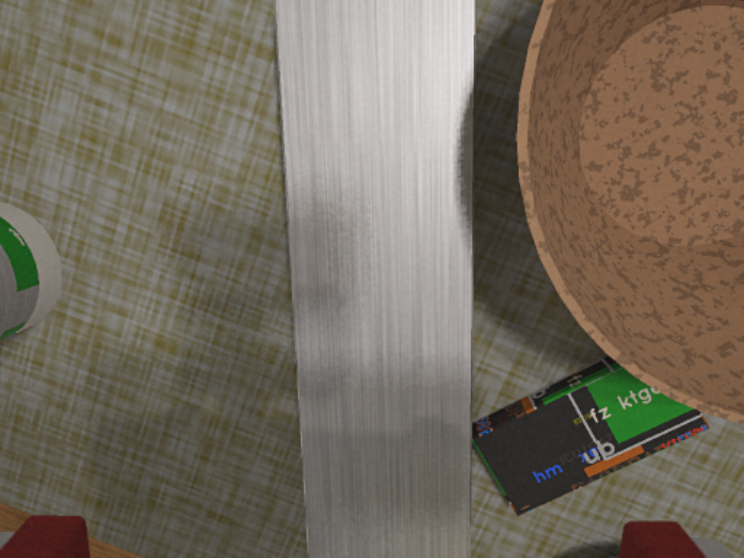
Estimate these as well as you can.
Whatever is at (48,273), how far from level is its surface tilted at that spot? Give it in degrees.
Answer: 90°
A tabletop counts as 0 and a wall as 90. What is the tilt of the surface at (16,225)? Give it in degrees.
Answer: 89°
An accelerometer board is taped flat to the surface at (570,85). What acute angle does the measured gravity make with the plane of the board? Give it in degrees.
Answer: 29°
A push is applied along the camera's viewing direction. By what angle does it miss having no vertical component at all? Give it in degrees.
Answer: 77°
